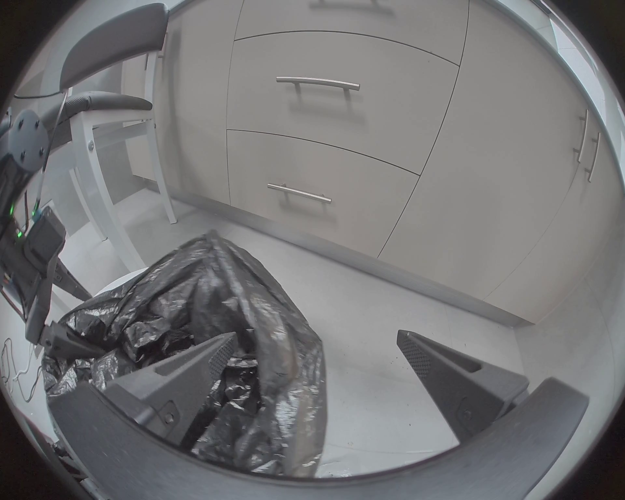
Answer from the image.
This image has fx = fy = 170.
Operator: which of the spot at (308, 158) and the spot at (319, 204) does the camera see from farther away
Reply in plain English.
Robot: The spot at (319, 204).
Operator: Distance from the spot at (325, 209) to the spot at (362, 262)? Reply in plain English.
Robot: ~22.8 centimetres
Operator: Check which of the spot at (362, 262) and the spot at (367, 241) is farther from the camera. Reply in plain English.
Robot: The spot at (362, 262), I'd say.
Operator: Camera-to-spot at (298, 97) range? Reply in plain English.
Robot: Estimated at 25.8 centimetres.
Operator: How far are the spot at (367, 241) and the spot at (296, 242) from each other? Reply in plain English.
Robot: Around 25.4 centimetres, point to point.
